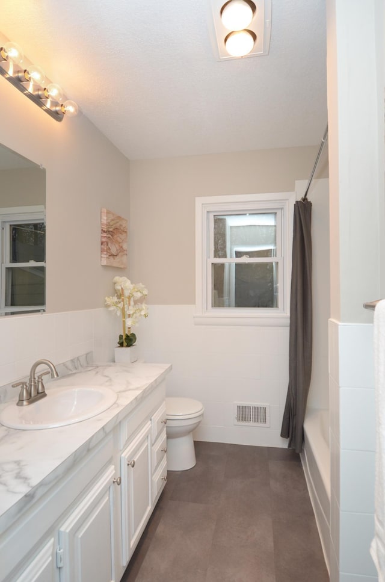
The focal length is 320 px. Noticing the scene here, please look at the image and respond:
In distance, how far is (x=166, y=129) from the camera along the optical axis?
7.90ft

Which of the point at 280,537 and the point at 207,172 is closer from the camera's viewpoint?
the point at 280,537

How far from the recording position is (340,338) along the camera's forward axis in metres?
1.15

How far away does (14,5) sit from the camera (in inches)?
53.4

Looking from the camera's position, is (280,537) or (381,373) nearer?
(381,373)

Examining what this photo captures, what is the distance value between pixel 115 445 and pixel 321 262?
210cm

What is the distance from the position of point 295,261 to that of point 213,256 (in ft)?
2.46

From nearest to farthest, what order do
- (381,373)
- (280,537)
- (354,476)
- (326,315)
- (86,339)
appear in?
(381,373), (354,476), (280,537), (86,339), (326,315)

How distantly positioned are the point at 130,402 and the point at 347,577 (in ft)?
3.34

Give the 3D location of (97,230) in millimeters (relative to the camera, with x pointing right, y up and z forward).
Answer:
(-696, 444, 2338)

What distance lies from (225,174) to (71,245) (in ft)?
4.92

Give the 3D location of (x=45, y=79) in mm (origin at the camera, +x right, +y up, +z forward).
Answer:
(-766, 1099, 1667)

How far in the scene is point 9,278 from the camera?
59.1 inches

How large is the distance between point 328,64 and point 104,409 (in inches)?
65.9

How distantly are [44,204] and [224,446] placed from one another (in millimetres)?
2307

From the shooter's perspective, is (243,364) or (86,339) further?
(243,364)

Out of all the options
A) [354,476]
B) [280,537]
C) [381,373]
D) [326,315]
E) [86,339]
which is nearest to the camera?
[381,373]

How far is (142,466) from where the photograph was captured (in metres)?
1.61

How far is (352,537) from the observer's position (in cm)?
114

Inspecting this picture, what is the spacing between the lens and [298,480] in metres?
2.23

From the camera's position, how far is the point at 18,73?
1515mm

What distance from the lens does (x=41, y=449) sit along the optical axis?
3.23 feet

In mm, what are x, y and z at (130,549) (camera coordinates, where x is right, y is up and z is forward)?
(-278, -1164, 1444)
